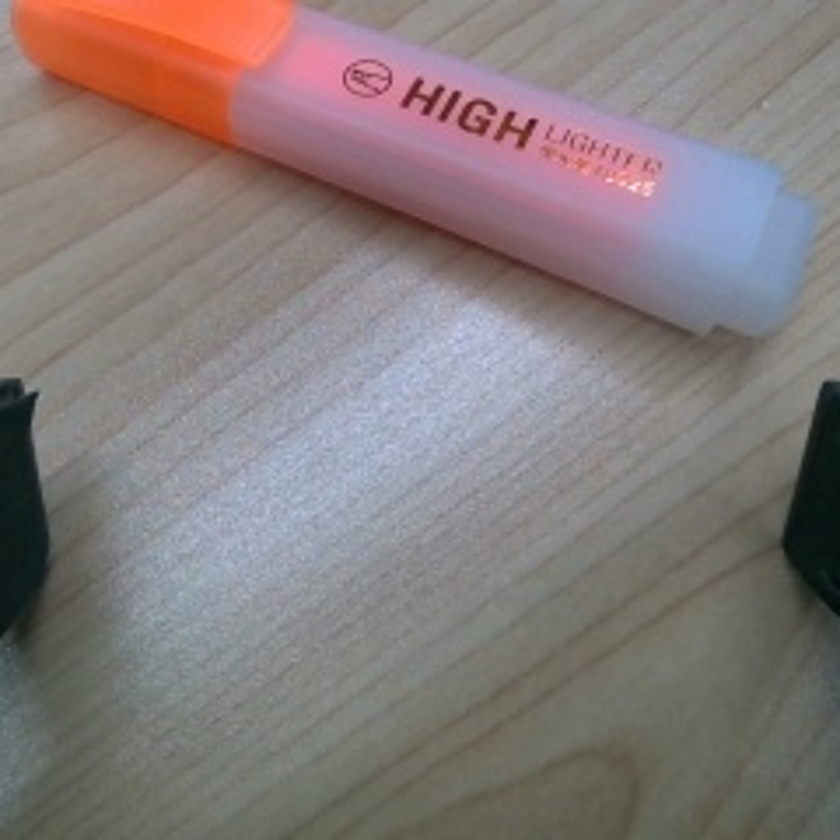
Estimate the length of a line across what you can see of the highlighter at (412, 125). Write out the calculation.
Physical size ≈ 2.2 cm
Opposite edges: (386, 204), (437, 55)
Size in pixels = √((437 - 386)² + (204 - 55)²) = 157 px
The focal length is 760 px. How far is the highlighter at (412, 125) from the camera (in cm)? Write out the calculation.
Depth = focal length · physical size / size in pixels = 760 · 2.2 / 157 = 10.6 cm
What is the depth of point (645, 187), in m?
0.099
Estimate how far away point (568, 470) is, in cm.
9.9
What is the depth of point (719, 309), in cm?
9.8
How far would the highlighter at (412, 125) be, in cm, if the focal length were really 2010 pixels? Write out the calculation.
Depth = focal length · physical size / size in pixels = 2010 · 2.2 / 157 = 28.2 cm
